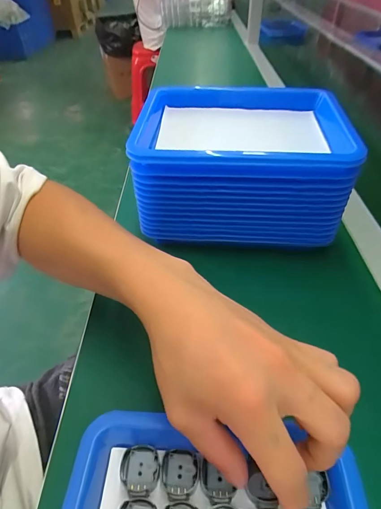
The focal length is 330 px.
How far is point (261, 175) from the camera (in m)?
0.332
